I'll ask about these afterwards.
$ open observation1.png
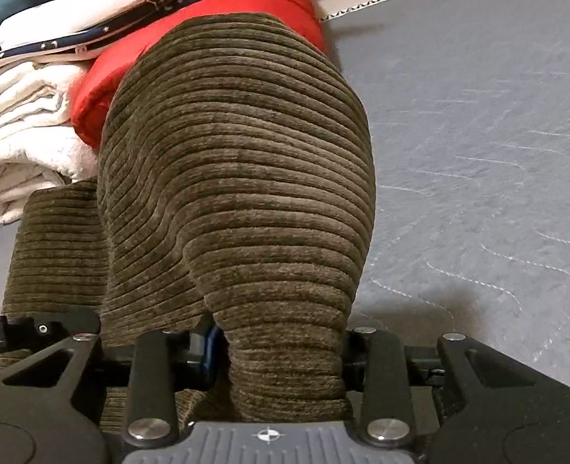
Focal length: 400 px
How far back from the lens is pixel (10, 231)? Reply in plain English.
Depth: 1.050 m.
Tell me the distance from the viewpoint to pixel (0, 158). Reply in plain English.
Around 0.906 m.
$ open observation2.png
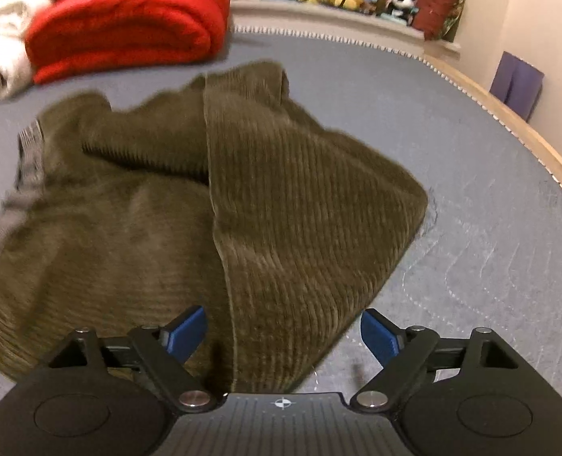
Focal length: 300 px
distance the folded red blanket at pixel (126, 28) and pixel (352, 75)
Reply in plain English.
Straight line: 0.620 m.
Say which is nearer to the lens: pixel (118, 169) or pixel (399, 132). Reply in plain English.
Pixel (118, 169) is closer to the camera.
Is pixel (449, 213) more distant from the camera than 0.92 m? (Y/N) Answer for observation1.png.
N
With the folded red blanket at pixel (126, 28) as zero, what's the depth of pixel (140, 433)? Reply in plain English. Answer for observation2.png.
-0.518 m.
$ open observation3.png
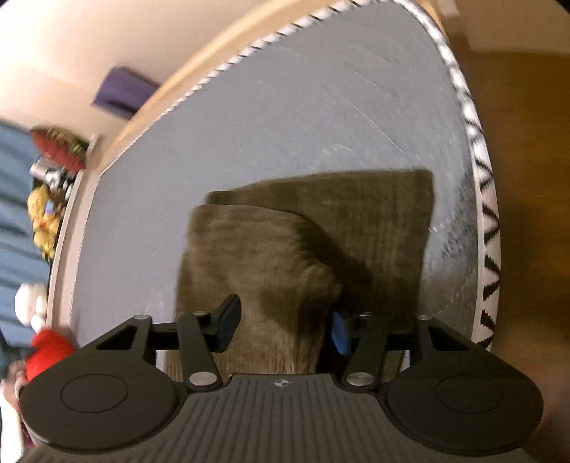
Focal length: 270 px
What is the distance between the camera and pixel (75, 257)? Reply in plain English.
1.101 m, roughly.
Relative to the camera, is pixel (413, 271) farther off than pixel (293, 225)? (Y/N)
N
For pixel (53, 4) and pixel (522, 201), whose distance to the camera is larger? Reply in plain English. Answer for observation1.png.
Pixel (53, 4) is more distant.
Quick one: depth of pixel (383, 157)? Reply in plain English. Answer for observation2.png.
The depth is 0.323 m.
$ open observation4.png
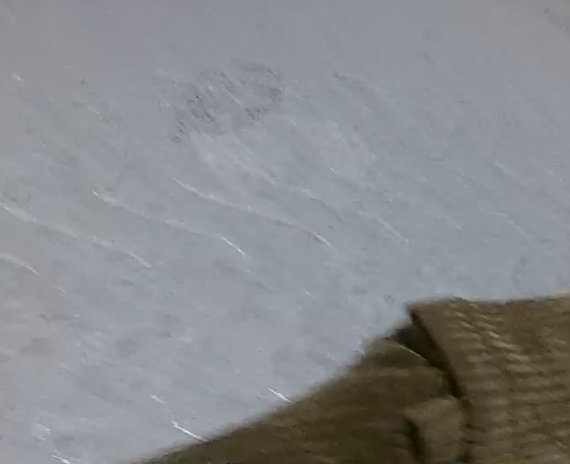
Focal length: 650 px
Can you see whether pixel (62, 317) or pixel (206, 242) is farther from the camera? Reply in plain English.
Pixel (206, 242) is farther.
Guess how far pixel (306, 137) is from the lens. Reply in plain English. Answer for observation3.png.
I'd estimate 0.238 m.
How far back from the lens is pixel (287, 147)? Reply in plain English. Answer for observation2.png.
0.273 m or so.
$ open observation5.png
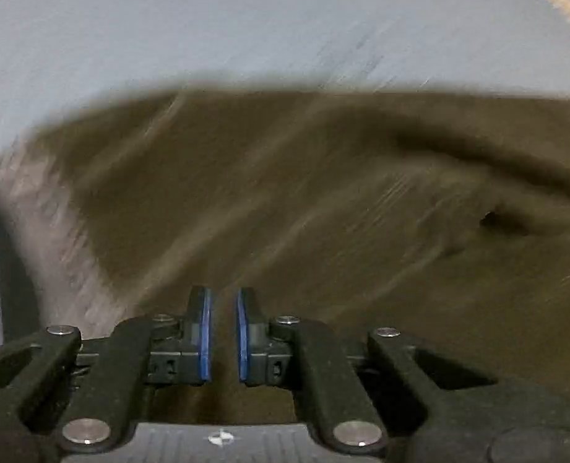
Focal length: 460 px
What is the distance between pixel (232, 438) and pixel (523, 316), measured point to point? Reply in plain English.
That's roughly 0.297 m.
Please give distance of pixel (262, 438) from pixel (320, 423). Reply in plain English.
Roughly 0.009 m.
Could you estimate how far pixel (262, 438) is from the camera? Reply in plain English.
It's 0.064 m away.
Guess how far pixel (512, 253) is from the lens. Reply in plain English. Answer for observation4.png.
About 0.443 m.
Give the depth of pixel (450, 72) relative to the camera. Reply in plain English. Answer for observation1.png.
Approximately 0.600 m.
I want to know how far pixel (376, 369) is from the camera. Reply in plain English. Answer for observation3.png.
0.061 m from the camera.
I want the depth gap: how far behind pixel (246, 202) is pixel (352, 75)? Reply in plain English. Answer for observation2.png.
Roughly 0.504 m.
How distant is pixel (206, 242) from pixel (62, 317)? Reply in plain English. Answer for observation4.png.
Best guess: 0.096 m.
